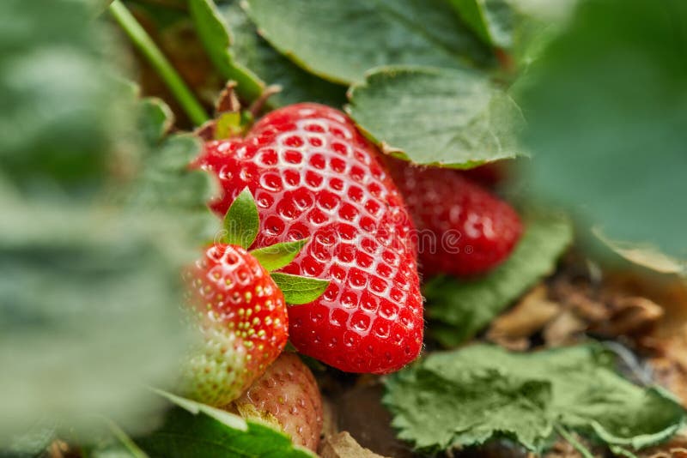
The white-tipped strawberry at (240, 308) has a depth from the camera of 6.6 inches.
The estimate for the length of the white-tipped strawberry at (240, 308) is 1.2 inches.
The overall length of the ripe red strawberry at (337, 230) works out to 1.7 inches.
